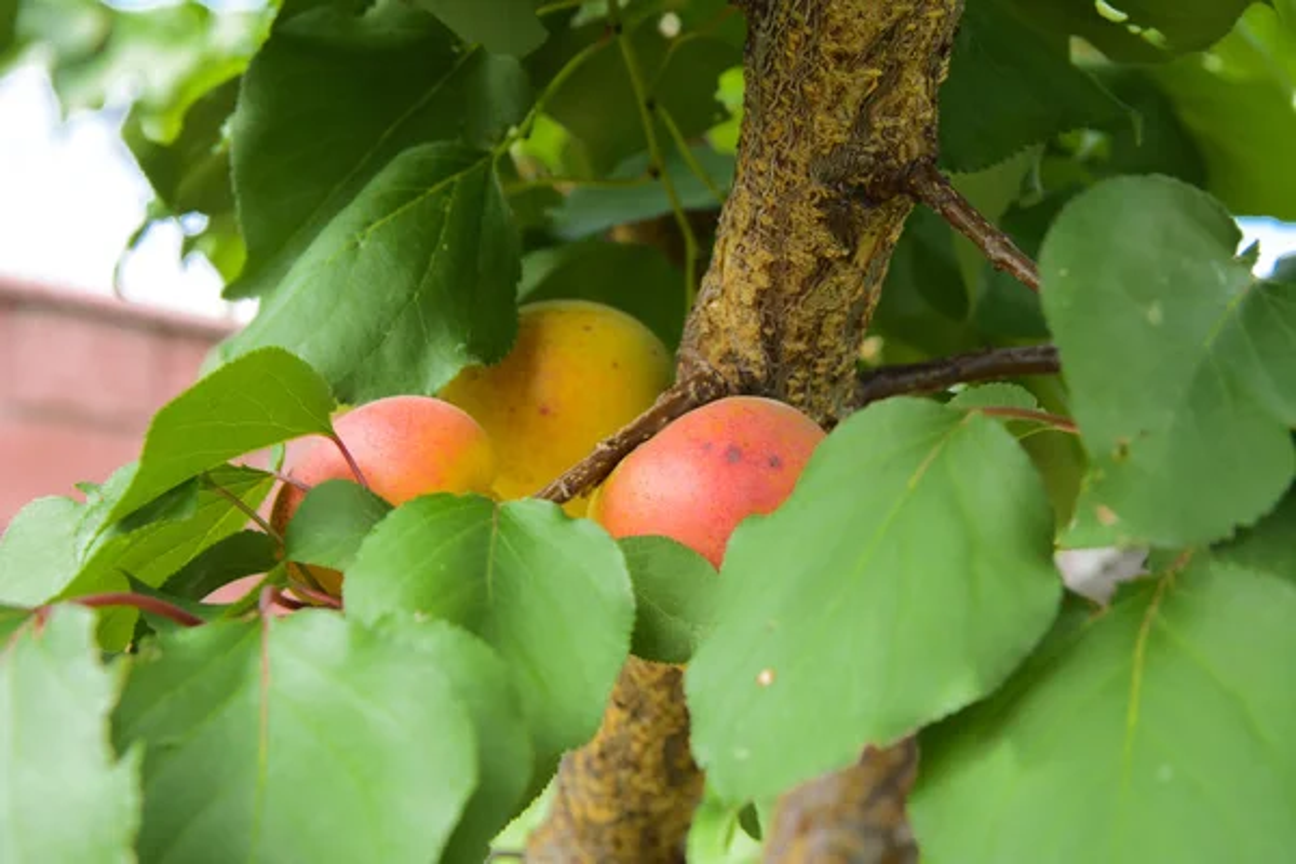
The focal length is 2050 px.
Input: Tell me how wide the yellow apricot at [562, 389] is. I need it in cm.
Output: 4 centimeters
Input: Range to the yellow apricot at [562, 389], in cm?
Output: 45 centimeters
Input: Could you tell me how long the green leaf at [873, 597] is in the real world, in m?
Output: 0.07 meters
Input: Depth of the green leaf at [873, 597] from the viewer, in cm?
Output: 30 centimeters
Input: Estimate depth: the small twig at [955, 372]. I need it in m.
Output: 0.46 meters
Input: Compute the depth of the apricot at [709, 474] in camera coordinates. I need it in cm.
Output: 37 centimeters
